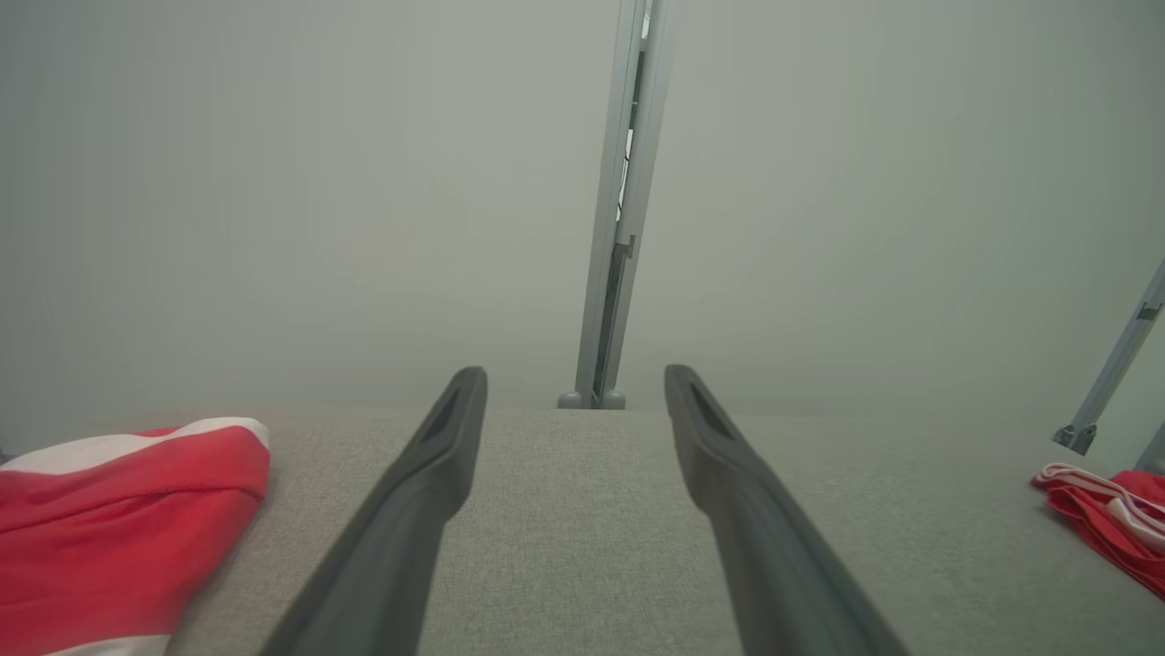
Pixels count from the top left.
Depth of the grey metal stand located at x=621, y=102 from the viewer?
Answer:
About 57.9 cm from the camera.
